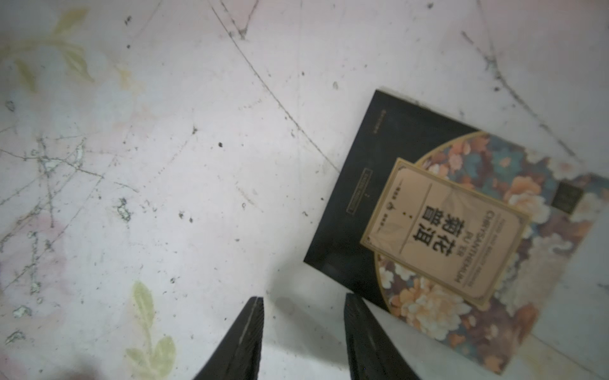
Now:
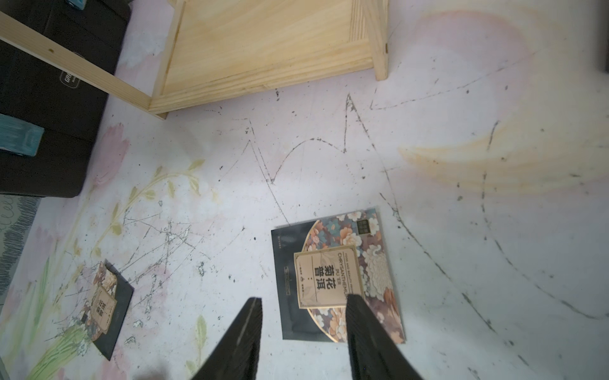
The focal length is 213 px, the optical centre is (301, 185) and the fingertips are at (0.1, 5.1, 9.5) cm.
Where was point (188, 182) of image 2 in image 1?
[62, 59]
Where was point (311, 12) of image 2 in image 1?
out of view
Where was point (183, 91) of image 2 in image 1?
out of view
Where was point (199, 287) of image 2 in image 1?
[125, 239]
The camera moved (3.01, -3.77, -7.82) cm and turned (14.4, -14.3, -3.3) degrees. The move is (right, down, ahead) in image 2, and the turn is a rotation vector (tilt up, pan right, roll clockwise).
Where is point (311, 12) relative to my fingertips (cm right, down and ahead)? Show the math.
Same point in image 1: out of view, so can't triangulate
Depth by eye ≈ 19.6 cm
Right of the camera ≈ 0.9 cm
Down from the camera ≈ -14.9 cm
Offset = (right, down, depth) - fingertips = (0.9, -14.9, 19.6) - (0.1, 5.1, 9.5) = (0.8, -20.0, 10.1) cm
If I closed now, would that point be between the fingertips? no
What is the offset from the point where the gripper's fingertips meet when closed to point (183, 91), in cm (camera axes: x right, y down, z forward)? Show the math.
Same point in image 1: out of view, so can't triangulate
Depth by eye ≈ 25.7 cm
Right of the camera ≈ -14.2 cm
Down from the camera ≈ -10.6 cm
Offset = (right, down, depth) - fingertips = (-14.2, -10.6, 25.7) - (0.1, 5.1, 9.5) = (-14.3, -15.7, 16.2) cm
If I closed now, would that point be between the fingertips? no
